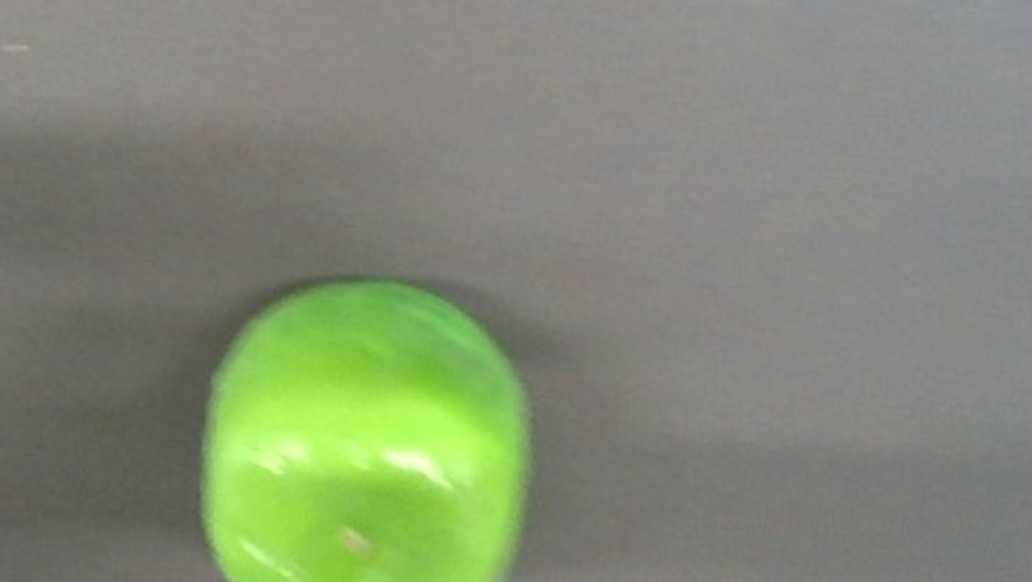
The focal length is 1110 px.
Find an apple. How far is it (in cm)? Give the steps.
Location: (366, 466)
Edges: (203, 467), (528, 467)
Size in the image = 528 - 203 = 325 px
Physical size ~ 6.6 cm
Distance from the camera = focal length * physical size / size in the image = 1110 * 6.6 / 325 = 22.5 cm
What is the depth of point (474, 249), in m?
0.270
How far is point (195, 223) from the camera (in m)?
0.271
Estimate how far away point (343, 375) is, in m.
0.217
